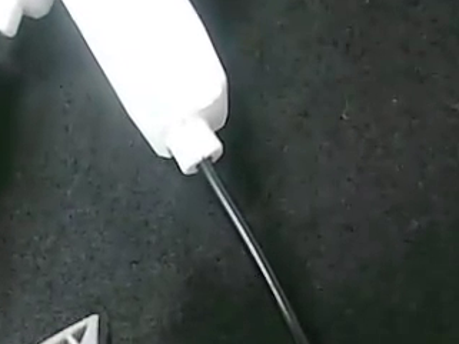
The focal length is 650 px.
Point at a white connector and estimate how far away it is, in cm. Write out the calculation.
Location: (133, 14)
Edge pixels: (99, 60), (191, 7)
Span in the image = sqrt((191 - 99)**2 + (60 - 7)**2) = 106 px
True span ~ 2.1 cm
Distance from the camera = focal length * true span / span in the image = 650 * 2.1 / 106 = 12.9 cm
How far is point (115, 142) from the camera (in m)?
0.15
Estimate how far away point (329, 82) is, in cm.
14.5
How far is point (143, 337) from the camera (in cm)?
14.7
